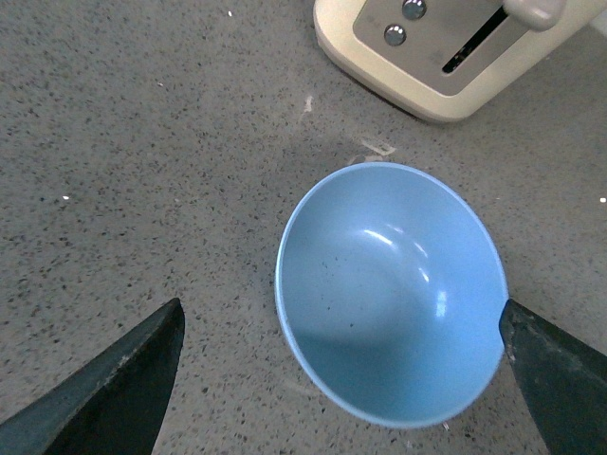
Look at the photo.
Input: Give the 3D distance separating the surface at (382, 137) and the surface at (273, 28). I need it in m.
Output: 0.118 m.
Input: How far away from the viewer does the surface at (547, 244) sit? I need it in m.
Output: 0.310 m.
Input: The surface at (382, 137) is it farther from camera than the surface at (253, 252)?
Output: Yes.
Input: Please report the distance between the lens and the surface at (37, 98). I need it in m.
Output: 0.217 m.
Input: Range to the surface at (243, 236)? I need it in m.
Output: 0.230 m.
Input: What's the spatial distance between the surface at (37, 98) and the surface at (547, 244)? I need it in m.
Output: 0.378 m.
Input: What's the z-distance of the surface at (358, 98) from the camera? I need it in m.
Output: 0.293 m.
